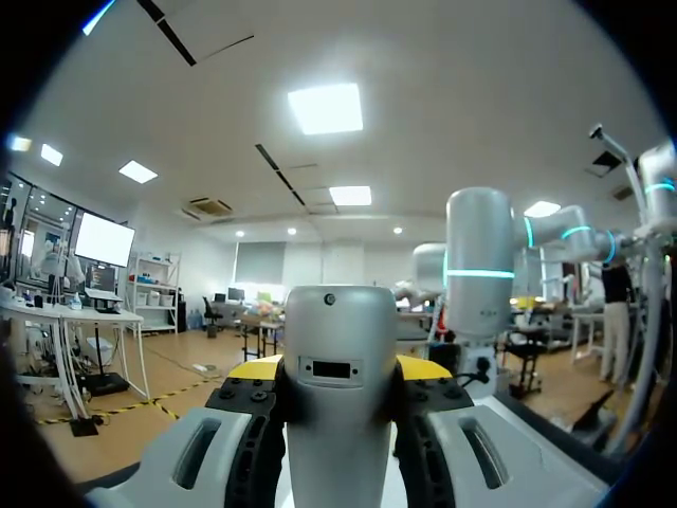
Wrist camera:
Is it the case that the point at (241, 209) lies farther from the camera than the probe at (336, 414)?
Options: Yes | No
Answer: Yes
Determine the distance from the probe at (336, 414) to the point at (182, 203).
Options: 252 cm | 135 cm | 469 cm
Answer: 469 cm
farther from camera: the point at (238, 336) than the point at (220, 339)?
Options: Yes | No
Answer: Yes
Distance from camera to the point at (182, 203): does it exceed 100 cm?
Options: No | Yes
Answer: Yes
